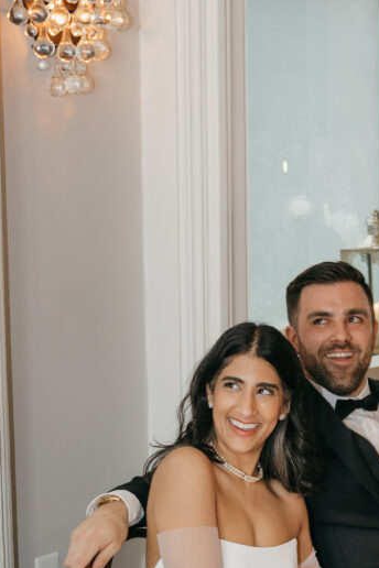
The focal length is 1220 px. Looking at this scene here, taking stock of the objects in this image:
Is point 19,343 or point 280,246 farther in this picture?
point 280,246

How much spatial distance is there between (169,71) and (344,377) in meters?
0.78

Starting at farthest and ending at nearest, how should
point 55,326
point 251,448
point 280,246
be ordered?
point 280,246, point 55,326, point 251,448

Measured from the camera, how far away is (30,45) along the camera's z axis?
253cm

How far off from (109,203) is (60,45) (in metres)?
0.36

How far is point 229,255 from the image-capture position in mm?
2754

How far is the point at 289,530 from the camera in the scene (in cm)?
214

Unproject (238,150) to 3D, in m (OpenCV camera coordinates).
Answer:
(0.11, -0.30, 2.78)

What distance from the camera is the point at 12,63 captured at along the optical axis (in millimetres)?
2488

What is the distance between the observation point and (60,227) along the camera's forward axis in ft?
8.52

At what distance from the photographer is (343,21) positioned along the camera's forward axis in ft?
12.4

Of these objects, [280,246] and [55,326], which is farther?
[280,246]

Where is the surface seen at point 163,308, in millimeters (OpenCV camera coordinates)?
(-58, 56, 2758)

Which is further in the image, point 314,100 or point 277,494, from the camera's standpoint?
point 314,100

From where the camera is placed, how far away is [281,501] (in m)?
2.17

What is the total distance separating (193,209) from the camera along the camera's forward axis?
2724mm

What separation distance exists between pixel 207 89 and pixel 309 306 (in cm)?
53

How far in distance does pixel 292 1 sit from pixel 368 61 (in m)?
0.42

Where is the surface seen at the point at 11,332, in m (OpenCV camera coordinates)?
(-0.36, 0.10, 2.48)

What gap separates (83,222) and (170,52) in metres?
0.43

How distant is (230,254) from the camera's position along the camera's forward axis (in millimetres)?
2758

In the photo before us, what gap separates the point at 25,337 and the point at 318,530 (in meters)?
0.71

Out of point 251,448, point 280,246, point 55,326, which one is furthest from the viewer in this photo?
point 280,246
